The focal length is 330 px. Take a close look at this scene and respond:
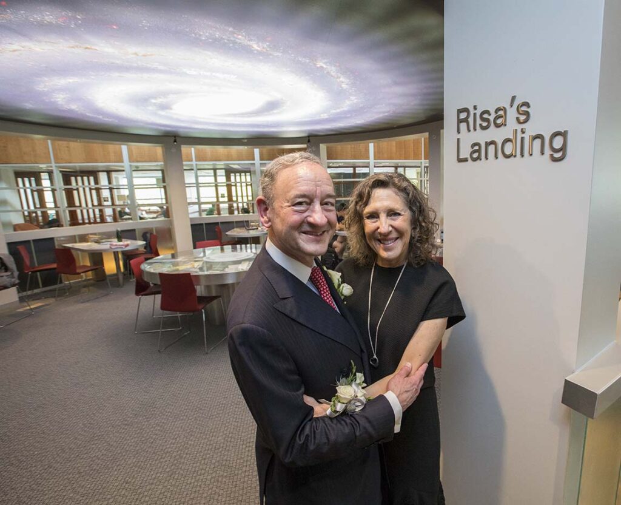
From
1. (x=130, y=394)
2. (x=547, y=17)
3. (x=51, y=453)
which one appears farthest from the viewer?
(x=130, y=394)

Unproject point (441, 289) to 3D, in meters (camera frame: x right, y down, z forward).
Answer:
(0.50, 0.14, 1.25)

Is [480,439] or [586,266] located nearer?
[586,266]

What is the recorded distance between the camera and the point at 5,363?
13.1ft

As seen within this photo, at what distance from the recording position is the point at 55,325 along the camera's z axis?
5.19 meters

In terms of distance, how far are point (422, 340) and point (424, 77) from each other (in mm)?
4451

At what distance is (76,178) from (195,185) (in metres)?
3.27

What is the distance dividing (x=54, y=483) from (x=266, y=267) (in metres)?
2.53

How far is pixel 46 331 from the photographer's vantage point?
16.2 ft

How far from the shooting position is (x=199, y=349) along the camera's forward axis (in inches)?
163

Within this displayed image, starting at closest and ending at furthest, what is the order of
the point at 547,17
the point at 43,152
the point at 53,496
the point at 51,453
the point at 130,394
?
1. the point at 547,17
2. the point at 53,496
3. the point at 51,453
4. the point at 130,394
5. the point at 43,152

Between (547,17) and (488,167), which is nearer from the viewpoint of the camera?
(547,17)

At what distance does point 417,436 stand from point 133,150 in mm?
10642

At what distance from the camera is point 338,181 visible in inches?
473

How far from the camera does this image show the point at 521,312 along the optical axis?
4.18ft

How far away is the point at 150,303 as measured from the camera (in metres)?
6.00

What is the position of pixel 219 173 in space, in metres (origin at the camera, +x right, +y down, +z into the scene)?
(-3.14, -2.71, 11.29)

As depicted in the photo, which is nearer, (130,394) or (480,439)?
(480,439)

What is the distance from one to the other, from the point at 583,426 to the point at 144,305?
617cm

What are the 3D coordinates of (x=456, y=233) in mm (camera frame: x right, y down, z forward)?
(651, -85, 1463)

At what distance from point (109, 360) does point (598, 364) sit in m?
4.52

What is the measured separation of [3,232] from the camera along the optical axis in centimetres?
634

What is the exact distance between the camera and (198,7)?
2.63 meters
